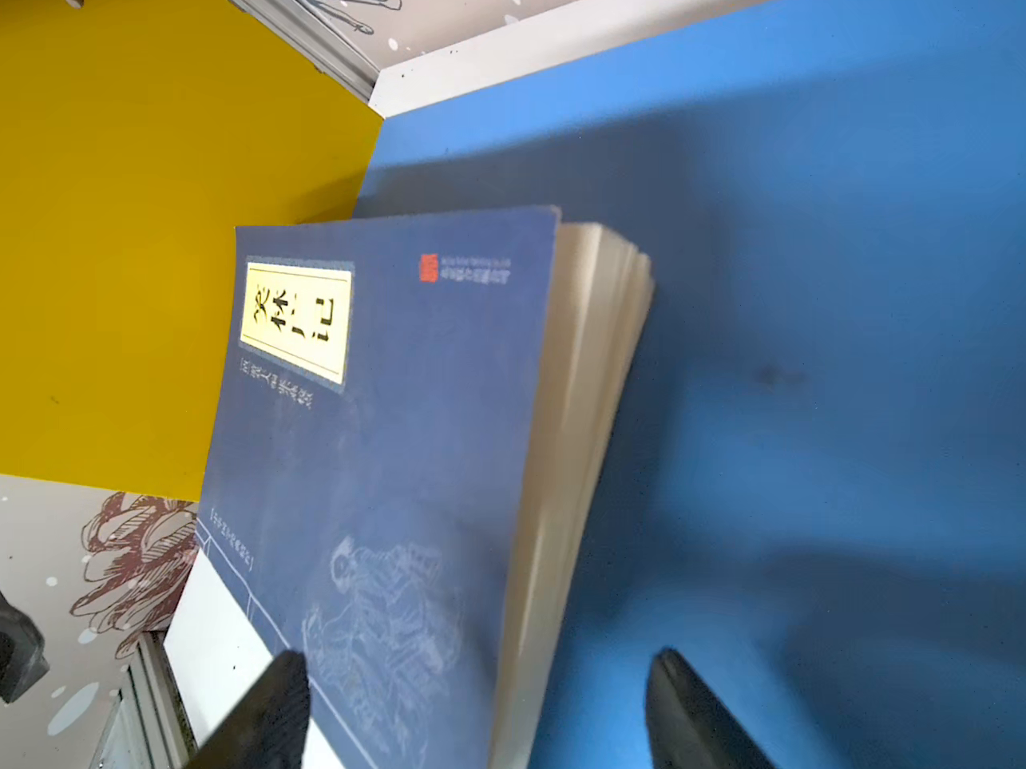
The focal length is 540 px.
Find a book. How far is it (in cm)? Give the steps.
Position in the image: (434, 341)
Edge pixels: (321, 729), (457, 213)
Size in pixels = √((457 − 321)² + (729 − 213)²) = 534 px
True size ≈ 12.8 cm
Distance = focal length × true size / size in pixels = 540 × 12.8 / 534 = 12.9 cm
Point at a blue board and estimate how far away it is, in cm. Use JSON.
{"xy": [919, 510], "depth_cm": 9.3}
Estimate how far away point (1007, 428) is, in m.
0.088
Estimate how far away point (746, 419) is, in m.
0.116
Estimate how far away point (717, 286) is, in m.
0.129
